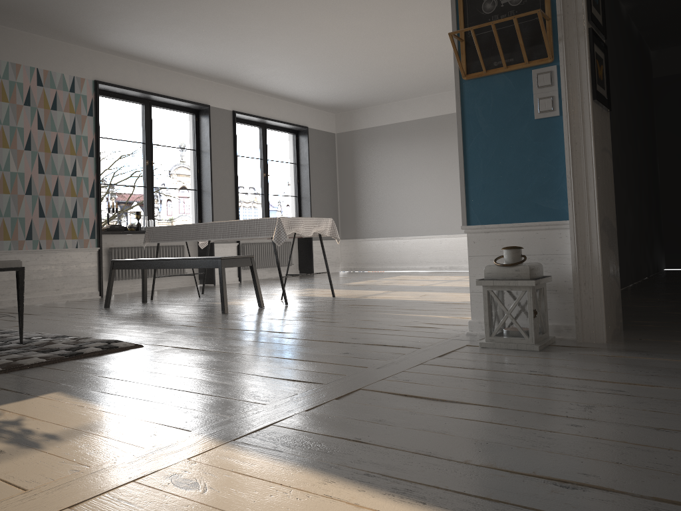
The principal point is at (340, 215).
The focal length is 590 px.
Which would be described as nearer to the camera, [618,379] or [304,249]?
[618,379]

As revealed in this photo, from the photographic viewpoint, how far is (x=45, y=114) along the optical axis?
6.62 m

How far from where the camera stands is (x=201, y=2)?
5.90 m

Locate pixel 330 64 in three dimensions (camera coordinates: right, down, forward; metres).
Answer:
(-0.14, -2.08, 8.11)

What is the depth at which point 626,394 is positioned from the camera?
1918 millimetres

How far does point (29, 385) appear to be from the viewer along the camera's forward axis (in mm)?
2401

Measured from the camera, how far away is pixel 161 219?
1784 inches

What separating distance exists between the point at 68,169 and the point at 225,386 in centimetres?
544

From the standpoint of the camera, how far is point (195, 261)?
4985 millimetres

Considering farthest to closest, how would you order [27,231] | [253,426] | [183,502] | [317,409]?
[27,231] → [317,409] → [253,426] → [183,502]

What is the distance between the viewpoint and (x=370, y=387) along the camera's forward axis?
84.1 inches

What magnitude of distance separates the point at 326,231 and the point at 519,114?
299 centimetres

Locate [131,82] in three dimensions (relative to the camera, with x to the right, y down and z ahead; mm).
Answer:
(-2692, -1713, 7574)

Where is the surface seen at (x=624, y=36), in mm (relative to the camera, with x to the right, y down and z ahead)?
(3097, -1942, 6410)

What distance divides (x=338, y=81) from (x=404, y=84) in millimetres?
1091

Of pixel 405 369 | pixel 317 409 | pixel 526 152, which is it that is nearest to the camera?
pixel 317 409

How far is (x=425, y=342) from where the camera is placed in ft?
9.88

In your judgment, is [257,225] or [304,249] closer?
[257,225]

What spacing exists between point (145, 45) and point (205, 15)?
1.24m

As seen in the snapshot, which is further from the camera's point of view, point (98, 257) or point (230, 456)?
point (98, 257)

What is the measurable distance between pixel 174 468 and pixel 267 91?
8.43m

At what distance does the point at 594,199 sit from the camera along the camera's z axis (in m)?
2.85

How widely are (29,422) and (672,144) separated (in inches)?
328
